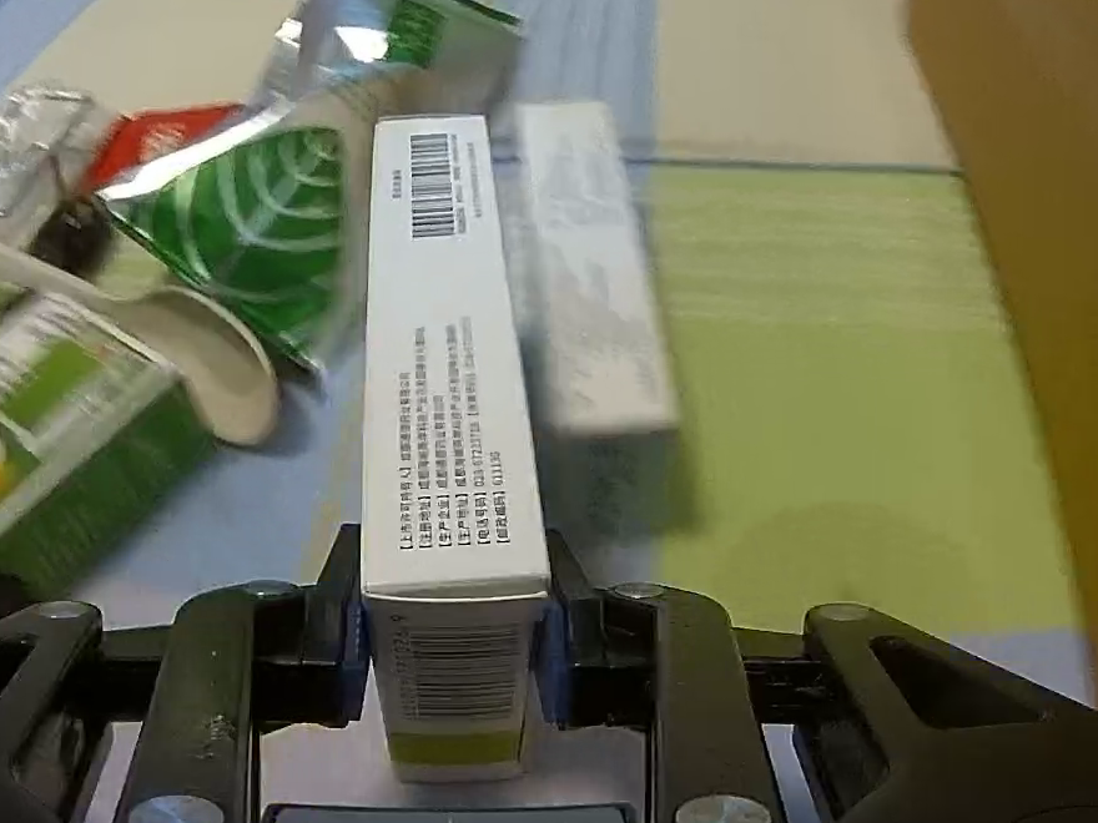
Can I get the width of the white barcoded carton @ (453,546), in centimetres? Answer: Approximately 2.2 cm
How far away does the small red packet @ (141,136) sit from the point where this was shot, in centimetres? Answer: Approximately 32.2 cm
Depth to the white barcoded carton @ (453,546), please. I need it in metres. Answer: Approximately 0.109 m
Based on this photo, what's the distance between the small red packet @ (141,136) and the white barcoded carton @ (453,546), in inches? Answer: Approximately 10.2 in
